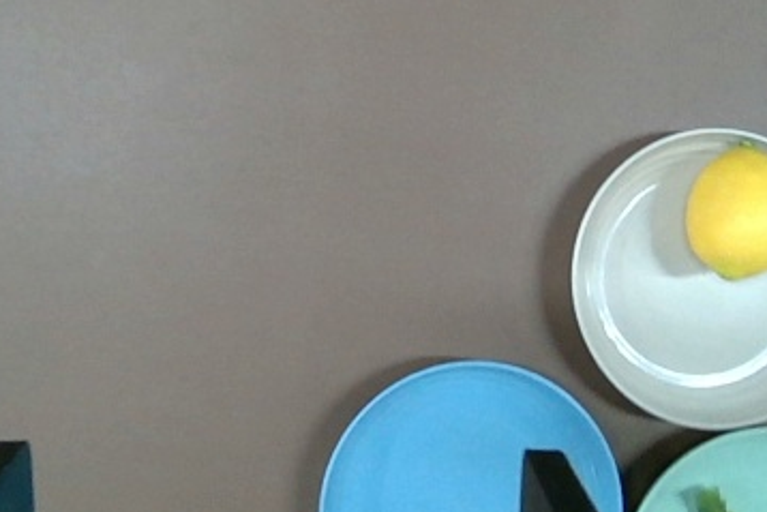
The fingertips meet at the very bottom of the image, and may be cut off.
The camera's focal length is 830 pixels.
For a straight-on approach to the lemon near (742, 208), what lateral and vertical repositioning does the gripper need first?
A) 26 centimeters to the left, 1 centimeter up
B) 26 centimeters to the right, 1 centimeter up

B

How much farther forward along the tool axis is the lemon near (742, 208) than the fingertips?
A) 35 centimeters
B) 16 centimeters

A

